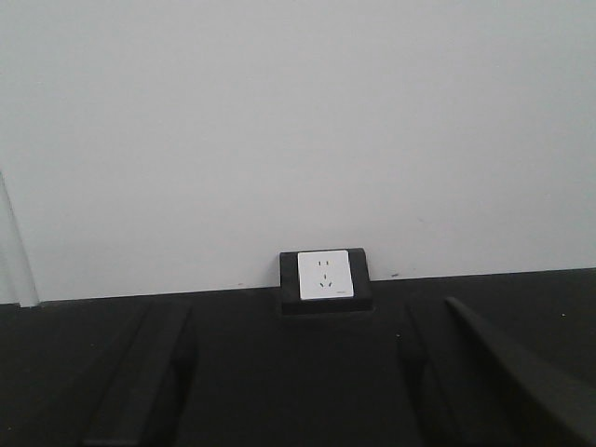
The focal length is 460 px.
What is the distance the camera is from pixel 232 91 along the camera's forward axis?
2.272ft

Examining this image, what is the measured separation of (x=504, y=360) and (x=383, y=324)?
2.132ft

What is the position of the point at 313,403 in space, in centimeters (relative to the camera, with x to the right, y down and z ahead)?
(1.9, 24.0, 57.2)

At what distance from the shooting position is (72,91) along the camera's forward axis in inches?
26.86

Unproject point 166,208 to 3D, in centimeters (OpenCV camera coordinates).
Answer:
(-21.6, -0.2, 75.6)

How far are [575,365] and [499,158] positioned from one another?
32.2cm

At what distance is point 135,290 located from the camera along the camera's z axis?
0.812 m

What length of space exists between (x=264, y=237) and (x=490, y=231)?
0.390 m

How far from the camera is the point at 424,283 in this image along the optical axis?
2.658 feet

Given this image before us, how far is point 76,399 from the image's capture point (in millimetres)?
80

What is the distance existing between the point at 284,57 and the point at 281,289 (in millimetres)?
361

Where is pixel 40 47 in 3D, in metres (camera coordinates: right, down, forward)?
(-0.365, -0.231, 0.658)

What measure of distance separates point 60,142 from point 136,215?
15.8 cm

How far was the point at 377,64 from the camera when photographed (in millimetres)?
688

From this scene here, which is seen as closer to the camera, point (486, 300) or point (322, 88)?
point (322, 88)

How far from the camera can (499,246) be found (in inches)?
31.95

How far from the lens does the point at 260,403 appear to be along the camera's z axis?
57.5 cm

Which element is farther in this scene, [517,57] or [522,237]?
[522,237]

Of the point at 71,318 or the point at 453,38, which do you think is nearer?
the point at 453,38

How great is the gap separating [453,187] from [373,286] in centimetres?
21.6

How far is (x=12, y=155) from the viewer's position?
713mm

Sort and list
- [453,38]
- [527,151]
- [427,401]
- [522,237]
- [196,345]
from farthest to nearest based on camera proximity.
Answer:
[522,237]
[527,151]
[453,38]
[196,345]
[427,401]

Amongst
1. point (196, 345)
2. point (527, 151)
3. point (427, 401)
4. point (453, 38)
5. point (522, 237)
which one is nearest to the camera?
point (427, 401)
